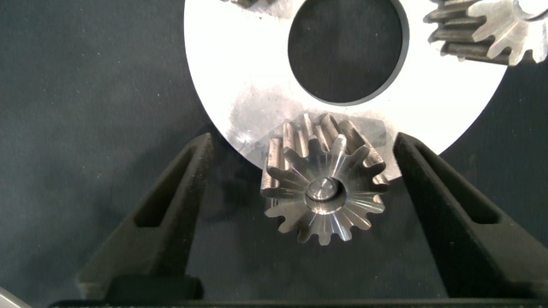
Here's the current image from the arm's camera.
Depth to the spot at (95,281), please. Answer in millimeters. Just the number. 64
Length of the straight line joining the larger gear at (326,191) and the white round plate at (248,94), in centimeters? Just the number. 5.4
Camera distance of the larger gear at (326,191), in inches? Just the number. 4.5
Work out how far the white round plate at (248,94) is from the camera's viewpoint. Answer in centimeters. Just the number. 12.4
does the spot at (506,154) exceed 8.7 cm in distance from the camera Yes
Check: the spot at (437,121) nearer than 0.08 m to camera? No
